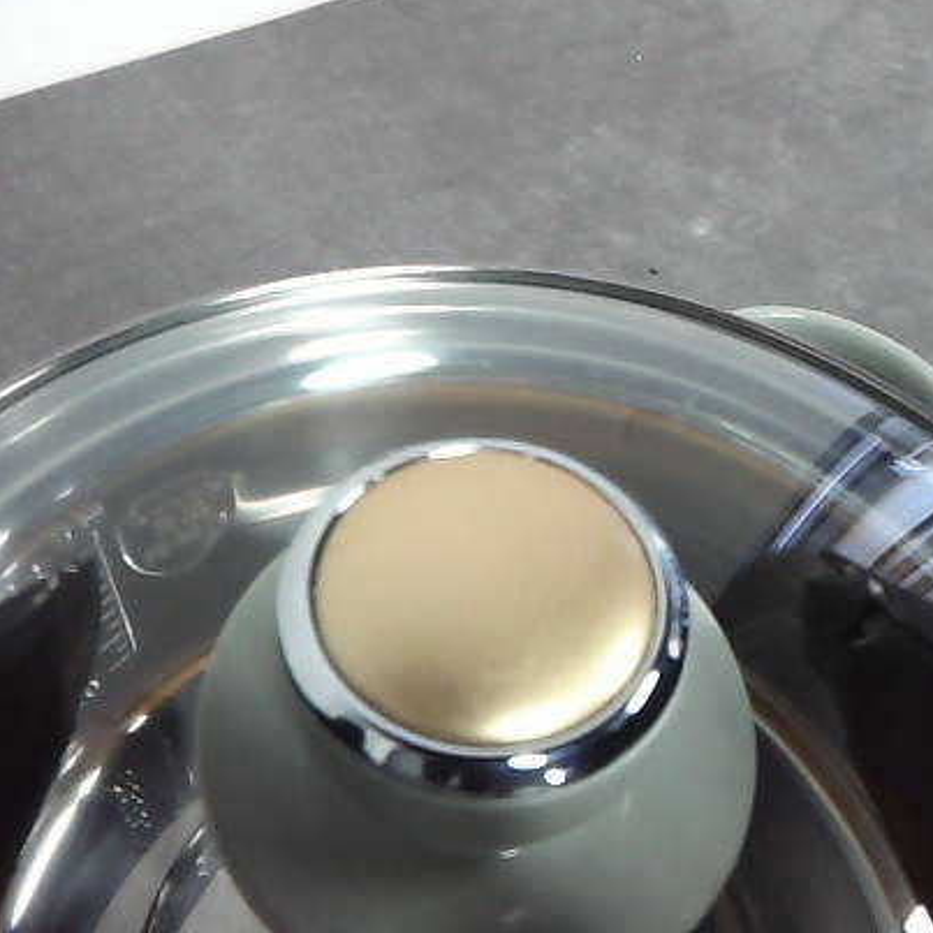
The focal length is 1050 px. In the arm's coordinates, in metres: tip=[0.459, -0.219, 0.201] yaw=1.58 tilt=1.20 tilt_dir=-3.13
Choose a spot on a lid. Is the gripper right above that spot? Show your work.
Lid: at (165, 457)
Spot straight below the gripper: (456, 590)
Error right in the image: about -0.062 m
Error up in the image: about 0.077 m
Image right, in the arm's axes = (cos(yaw), sin(yaw)) = (cos(1.58), sin(1.58)) = (-0.009, 1.000)
Image up, in the arm's axes = (-sin(yaw), cos(yaw)) = (-1.000, -0.009)
Move = error right * image right + error up * image up = -0.062 * (-0.009, 1.000) + 0.077 * (-1.000, -0.009) = (-0.076, -0.063) m
New position = tip + move = (0.459, -0.219) + (-0.076, -0.063) = (0.383, -0.282) m
Distance to move = sqrt((-0.076)^2 + (-0.063)^2) = 0.099 m
Lined up (within 0.02 m)? 0.099 >= 0.02, so no
